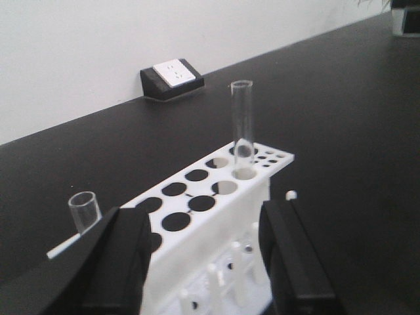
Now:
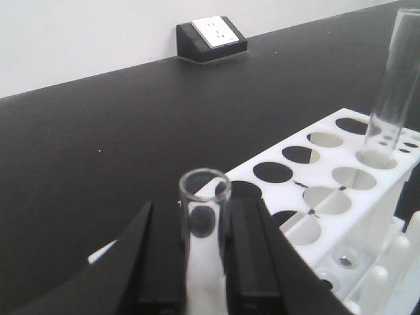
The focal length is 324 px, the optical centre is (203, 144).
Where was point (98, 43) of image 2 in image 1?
[71, 94]
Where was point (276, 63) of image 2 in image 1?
[227, 96]
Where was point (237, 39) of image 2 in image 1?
[194, 77]
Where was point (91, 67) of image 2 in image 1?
[67, 114]
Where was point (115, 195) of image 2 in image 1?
hidden
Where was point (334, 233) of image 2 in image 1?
[197, 222]
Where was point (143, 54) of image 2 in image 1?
[112, 98]
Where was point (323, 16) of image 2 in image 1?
[275, 47]
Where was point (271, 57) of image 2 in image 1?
[223, 90]
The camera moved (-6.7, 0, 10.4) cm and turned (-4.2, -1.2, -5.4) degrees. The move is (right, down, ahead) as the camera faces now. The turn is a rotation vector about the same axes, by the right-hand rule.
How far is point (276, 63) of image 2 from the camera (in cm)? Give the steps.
Same point in image 1: (227, 96)
Lens distortion: small
With the camera's turn undone = (227, 96) rotated by (4.2, 1.2, 5.4) degrees = (240, 74)
Parallax in x = 240 - 276 = -36 px
Pixels from centre = 240 - 203 = 37 px
Depth = (focal length * move right - pixels from centre * move ahead) / parallax = (324 * (-6.7) - 37 * 10.4) / (-36) = (-2170.8 - 384.8) / (-36) = -2555.6 / (-36) = 71.0 cm
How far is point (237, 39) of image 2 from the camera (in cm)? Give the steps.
Same point in image 1: (194, 77)
Lens distortion: small
With the camera's turn undone = (194, 77) rotated by (4.2, 1.2, 5.4) degrees = (208, 52)
Parallax in x = 208 - 237 = -29 px
Pixels from centre = 208 - 203 = 5 px
Depth = (focal length * move right - pixels from centre * move ahead) / parallax = (324 * (-6.7) - 5 * 10.4) / (-29) = (-2170.8 - 52) / (-29) = -2222.8 / (-29) = 76.6 cm
